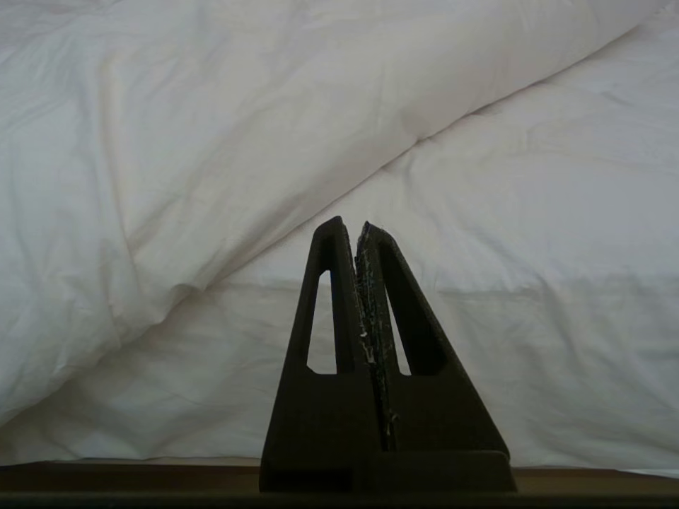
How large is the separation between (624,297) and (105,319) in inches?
15.09

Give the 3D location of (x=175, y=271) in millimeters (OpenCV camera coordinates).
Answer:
(-114, 12, 312)

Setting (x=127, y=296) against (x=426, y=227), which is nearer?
(x=127, y=296)

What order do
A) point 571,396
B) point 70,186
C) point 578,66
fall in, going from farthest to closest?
point 578,66
point 571,396
point 70,186

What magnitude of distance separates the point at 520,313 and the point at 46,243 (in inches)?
13.52

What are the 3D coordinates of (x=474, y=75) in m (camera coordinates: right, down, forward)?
(0.137, -0.183, 0.472)

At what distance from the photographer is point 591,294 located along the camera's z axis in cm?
35.6

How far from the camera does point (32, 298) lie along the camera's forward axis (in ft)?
0.959

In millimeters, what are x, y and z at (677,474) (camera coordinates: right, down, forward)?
(326, 213, 450)

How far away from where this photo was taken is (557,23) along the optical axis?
0.564 meters

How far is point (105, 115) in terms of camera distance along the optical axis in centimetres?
34.0

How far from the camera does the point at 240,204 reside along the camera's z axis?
0.327 metres

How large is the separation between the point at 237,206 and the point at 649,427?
0.402m

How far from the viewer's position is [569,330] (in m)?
0.363

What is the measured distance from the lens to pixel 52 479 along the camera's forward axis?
0.441 meters

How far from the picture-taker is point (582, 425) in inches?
16.19

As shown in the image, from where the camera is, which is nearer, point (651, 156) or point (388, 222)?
point (388, 222)

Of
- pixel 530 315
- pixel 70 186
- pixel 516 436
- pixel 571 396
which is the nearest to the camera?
pixel 70 186

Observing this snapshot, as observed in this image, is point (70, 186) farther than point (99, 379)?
No

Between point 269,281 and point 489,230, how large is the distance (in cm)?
18.1

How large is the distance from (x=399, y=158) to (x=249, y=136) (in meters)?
0.161

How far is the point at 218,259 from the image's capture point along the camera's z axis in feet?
1.059
